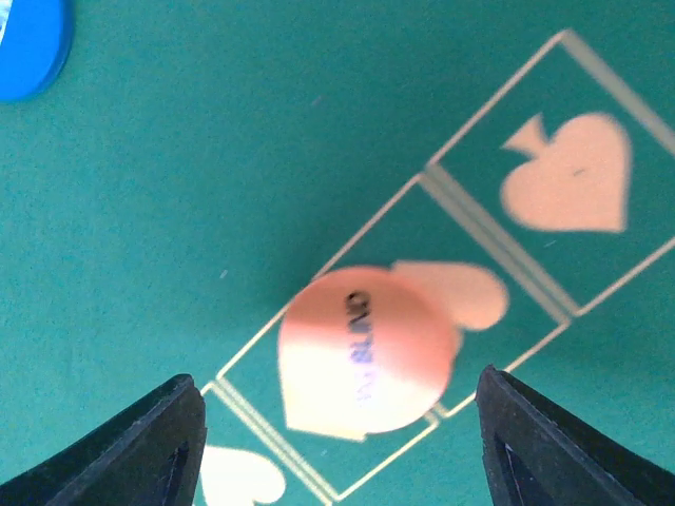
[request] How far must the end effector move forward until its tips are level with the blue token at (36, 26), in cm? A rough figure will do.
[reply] In the pointing direction, the distance still to close between the jaws and the blue token at (36, 26) is 6 centimetres.
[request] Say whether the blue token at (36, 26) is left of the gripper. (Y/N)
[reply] Y
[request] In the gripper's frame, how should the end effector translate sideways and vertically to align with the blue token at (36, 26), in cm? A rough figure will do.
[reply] The sideways and vertical offset from the gripper's axis to the blue token at (36, 26) is 9 centimetres to the left and 8 centimetres up.
